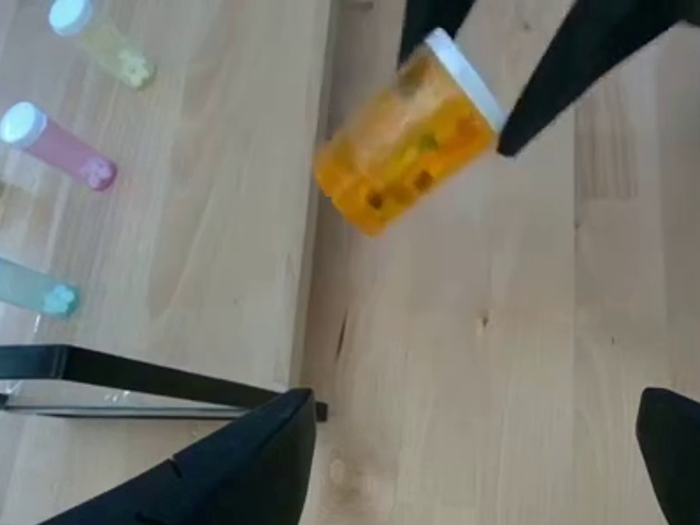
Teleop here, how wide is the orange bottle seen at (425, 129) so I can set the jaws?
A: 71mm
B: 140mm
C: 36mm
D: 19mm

C

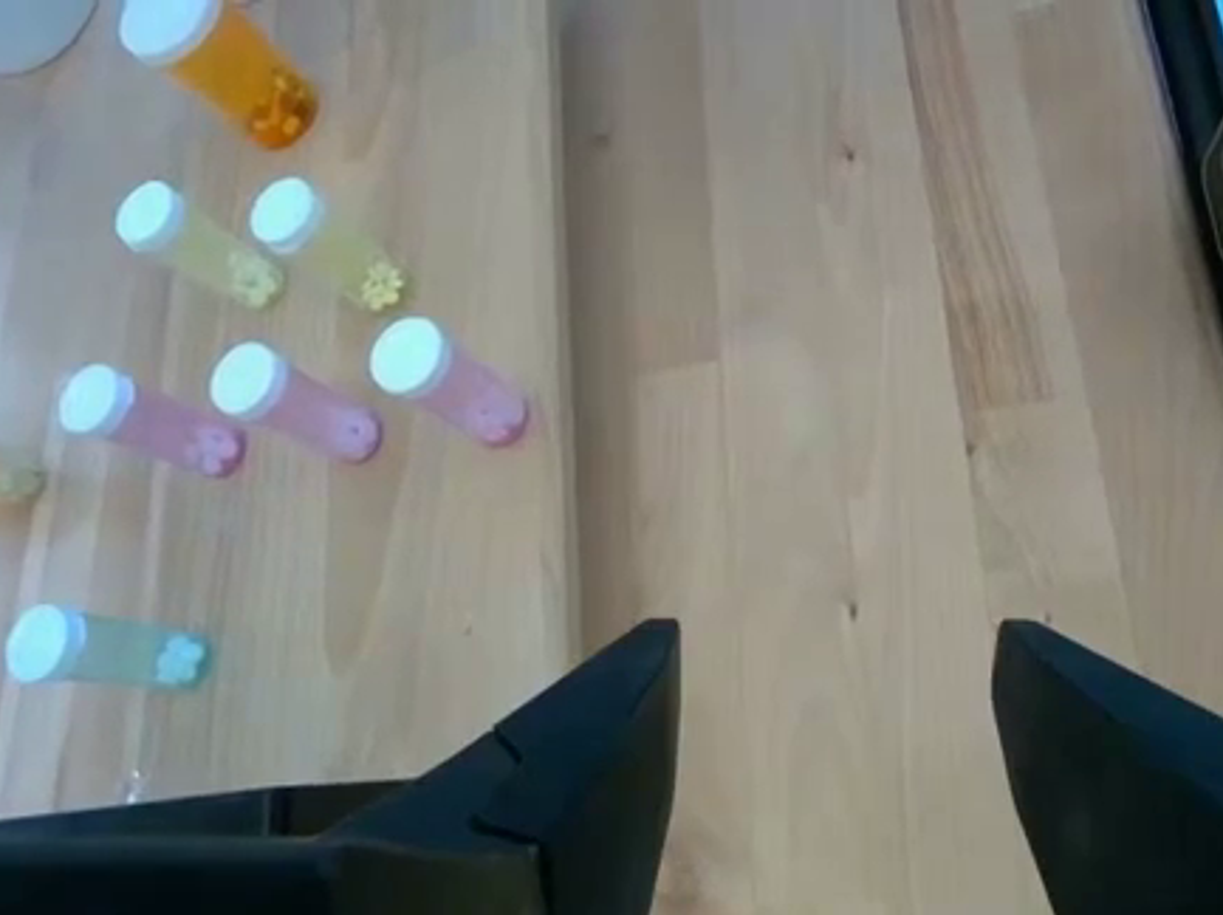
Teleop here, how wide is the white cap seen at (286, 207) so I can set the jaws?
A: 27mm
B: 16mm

A

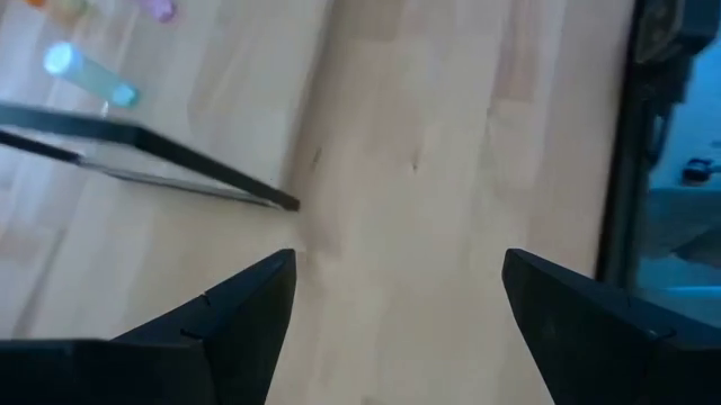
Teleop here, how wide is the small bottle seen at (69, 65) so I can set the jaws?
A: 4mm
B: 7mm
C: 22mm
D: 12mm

C

